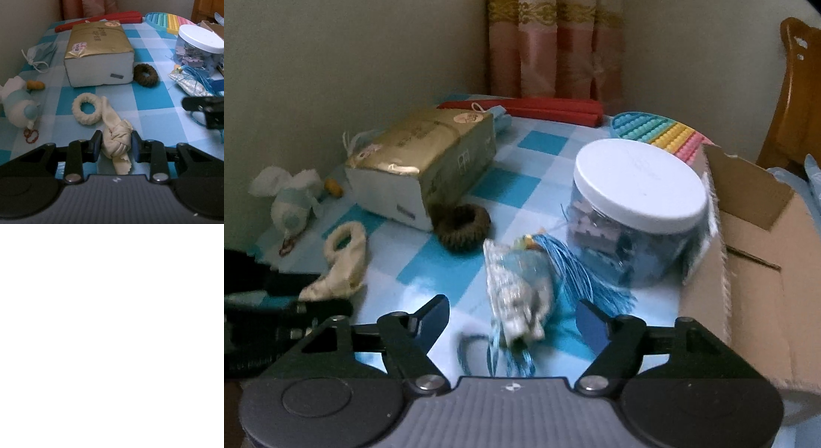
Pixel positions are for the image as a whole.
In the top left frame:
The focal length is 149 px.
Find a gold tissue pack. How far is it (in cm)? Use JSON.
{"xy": [96, 52], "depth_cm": 18.0}
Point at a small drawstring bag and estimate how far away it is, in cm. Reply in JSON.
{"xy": [40, 54], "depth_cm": 24.0}
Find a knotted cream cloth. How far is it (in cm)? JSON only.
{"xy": [117, 141], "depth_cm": 12.9}
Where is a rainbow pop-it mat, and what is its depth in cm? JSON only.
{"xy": [166, 21], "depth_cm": 41.8}
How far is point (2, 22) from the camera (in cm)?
17.6
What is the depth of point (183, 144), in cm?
8.9
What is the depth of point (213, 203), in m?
0.035
